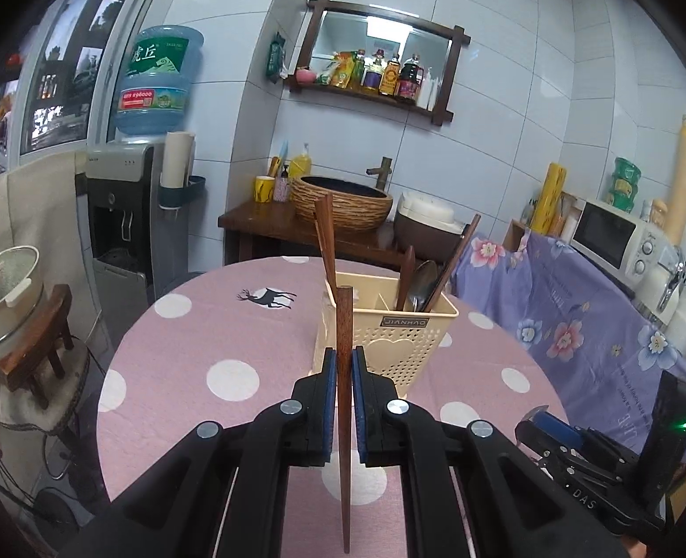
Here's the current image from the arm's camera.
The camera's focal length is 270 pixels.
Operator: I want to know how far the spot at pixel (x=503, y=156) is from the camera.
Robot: It's 108.2 cm away.
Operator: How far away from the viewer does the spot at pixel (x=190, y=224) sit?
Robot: 92.0 cm or so.
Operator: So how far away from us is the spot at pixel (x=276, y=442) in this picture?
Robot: Maybe 6.1 cm.
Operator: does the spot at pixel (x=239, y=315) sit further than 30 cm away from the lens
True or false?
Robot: true
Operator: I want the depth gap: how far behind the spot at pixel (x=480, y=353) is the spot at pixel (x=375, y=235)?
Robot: By about 49.5 cm.
